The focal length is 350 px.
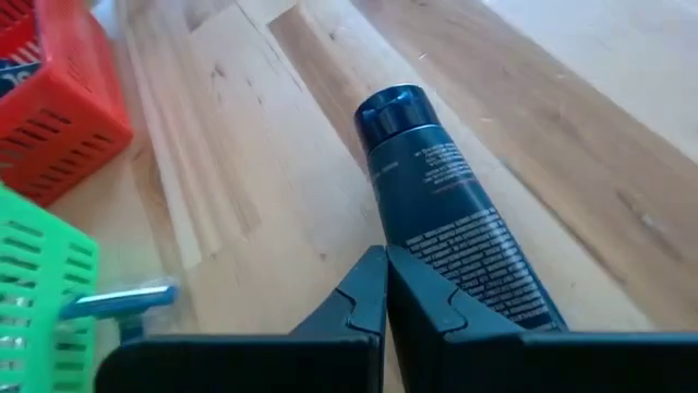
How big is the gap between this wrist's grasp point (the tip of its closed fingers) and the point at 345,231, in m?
0.03

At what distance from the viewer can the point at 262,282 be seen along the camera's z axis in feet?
0.46

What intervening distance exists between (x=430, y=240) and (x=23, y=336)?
0.469 feet

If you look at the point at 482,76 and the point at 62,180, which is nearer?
the point at 482,76

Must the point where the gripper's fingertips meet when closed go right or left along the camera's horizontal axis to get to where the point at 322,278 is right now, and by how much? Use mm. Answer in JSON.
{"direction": "left", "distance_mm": 23}

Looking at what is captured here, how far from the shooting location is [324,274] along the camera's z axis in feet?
0.43

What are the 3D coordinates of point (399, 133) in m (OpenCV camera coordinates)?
(0.015, -0.021, 0.121)

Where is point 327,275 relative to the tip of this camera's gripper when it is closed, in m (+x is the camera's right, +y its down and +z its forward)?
(-0.021, 0.011, 0.022)

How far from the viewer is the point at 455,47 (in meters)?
0.15

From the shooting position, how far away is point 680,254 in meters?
0.10

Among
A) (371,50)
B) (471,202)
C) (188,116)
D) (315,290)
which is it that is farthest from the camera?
(188,116)

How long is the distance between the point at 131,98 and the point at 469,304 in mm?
232

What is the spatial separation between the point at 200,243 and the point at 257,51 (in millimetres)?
110

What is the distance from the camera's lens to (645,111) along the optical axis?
0.12 metres

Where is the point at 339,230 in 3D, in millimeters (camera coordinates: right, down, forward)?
(-6, 14, 137)

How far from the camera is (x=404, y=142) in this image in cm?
11.9

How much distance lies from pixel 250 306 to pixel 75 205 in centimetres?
13.2

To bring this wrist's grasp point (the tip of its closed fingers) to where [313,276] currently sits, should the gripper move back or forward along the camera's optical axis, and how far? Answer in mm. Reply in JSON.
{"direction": "forward", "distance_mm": 24}

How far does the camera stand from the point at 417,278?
7.9 centimetres

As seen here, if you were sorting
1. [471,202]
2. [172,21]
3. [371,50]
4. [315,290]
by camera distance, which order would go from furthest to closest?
[172,21], [371,50], [315,290], [471,202]

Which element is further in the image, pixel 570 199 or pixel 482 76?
pixel 482 76

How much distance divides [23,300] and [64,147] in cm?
8.3

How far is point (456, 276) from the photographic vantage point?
10.4 cm

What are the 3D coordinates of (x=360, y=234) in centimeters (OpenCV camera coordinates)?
(0.2, 1.5, 13.4)

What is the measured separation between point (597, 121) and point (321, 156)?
0.10 meters

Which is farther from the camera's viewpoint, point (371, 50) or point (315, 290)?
point (371, 50)

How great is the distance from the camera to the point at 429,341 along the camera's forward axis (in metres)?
0.06
